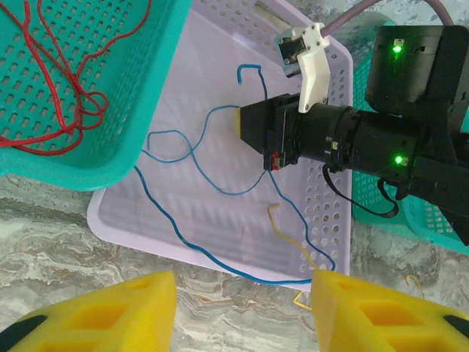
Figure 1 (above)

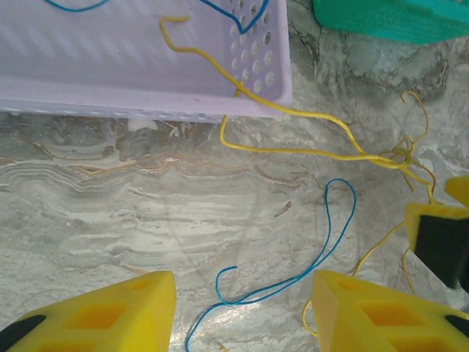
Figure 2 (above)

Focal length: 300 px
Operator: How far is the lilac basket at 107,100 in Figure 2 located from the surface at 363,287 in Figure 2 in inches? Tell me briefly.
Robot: About 5.2 inches, straight-line.
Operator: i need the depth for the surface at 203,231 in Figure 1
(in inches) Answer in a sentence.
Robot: That's 12.6 inches.
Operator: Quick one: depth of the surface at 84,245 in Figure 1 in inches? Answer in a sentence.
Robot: The camera is 10.2 inches from the surface at 84,245 in Figure 1.
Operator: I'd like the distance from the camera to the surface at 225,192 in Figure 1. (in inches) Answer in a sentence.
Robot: It's 13.7 inches away.
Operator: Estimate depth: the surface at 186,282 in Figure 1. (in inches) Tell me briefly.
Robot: 11.7 inches.
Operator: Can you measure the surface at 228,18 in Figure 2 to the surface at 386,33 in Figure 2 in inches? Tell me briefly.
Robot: Just about 7.7 inches.
